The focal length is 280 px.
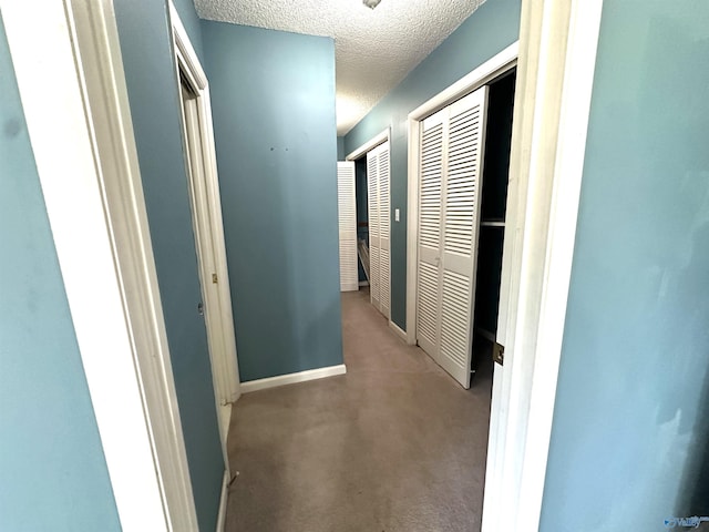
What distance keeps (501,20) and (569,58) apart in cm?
139

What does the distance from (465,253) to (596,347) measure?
1.35 metres

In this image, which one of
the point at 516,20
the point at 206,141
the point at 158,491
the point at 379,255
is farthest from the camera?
the point at 379,255

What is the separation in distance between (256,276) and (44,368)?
1608mm

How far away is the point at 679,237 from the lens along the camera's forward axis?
28.6 inches

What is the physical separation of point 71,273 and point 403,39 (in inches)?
92.4

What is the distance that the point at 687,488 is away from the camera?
939mm

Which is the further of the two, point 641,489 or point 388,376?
point 388,376

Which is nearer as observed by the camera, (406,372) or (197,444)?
(197,444)

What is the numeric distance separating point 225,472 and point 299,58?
8.05ft

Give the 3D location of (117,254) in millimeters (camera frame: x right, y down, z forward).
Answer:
(-386, -19, 461)

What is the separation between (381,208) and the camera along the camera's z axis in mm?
3402

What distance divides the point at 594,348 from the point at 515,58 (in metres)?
1.50

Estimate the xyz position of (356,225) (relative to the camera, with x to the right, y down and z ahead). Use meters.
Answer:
(0.03, -0.67, 4.69)

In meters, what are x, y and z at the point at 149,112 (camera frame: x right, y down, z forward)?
(-0.54, -0.40, 0.74)

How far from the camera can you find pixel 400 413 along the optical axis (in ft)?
6.20

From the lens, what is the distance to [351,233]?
4.61 meters

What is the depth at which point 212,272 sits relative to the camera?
1.85 meters

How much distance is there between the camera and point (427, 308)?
261cm

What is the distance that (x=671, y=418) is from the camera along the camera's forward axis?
0.84 meters

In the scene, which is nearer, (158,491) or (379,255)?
(158,491)

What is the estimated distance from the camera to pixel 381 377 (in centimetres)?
231

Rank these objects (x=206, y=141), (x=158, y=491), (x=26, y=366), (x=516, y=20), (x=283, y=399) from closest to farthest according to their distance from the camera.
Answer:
(x=26, y=366), (x=158, y=491), (x=516, y=20), (x=206, y=141), (x=283, y=399)
